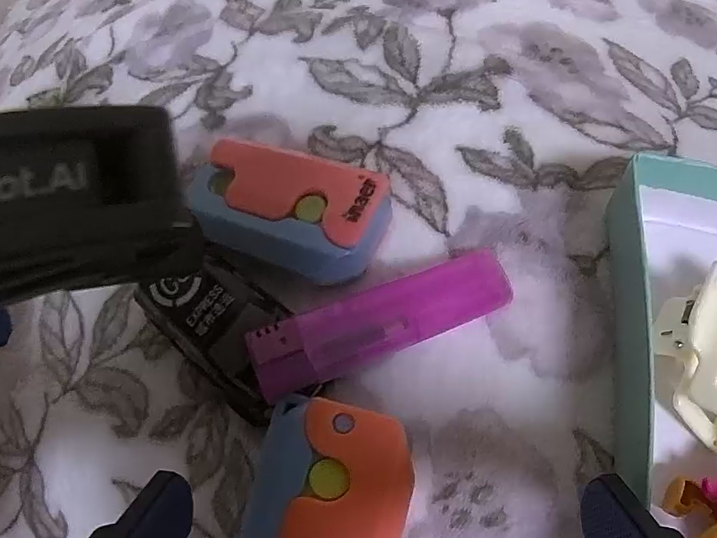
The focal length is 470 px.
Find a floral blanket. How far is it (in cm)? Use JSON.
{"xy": [452, 89], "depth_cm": 18.0}
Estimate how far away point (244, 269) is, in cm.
16.2
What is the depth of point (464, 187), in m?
0.164
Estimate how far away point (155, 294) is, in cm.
13.2
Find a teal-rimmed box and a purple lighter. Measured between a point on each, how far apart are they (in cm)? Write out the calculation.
Teal-rimmed box: pixel (627, 288), depth ~ 12.8 cm
Purple lighter: pixel (383, 323), depth ~ 13.1 cm
Difference across the image ~ 7.5 cm
Depth difference = 13.1 - 12.8 = 0.3 cm
Total distance = sqrt(difference across the image**2 + depth difference**2) = sqrt(7.5**2 + 0.3**2) = 7.5 cm
